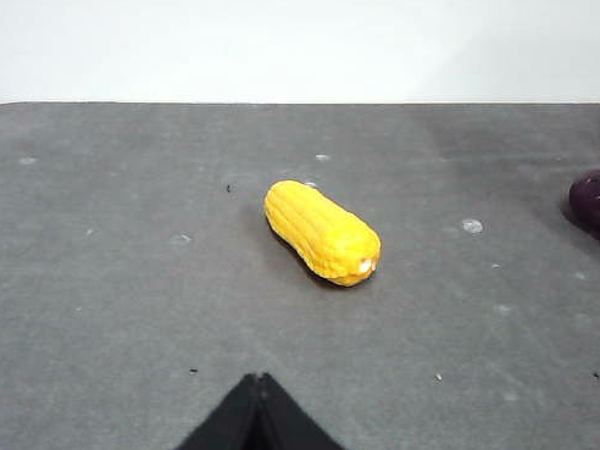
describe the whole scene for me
A yellow corn cob sits near the middle of a scuffed dark grey surface with a few pale marks and specks. A dark purple rounded object is cut off at the right edge, and a plain white background runs along the top. The blurry dark tip of what looks like the gripper pokes in at the bottom.
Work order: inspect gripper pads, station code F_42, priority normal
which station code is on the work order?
The station code on the work order is F_42.
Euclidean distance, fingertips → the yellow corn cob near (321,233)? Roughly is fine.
25 cm
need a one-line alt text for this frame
A yellow corn cob lies on a worn dark grey surface, with a dark purple object partly visible at the right edge.
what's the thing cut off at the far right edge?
A dark purple, rounded, shiny object
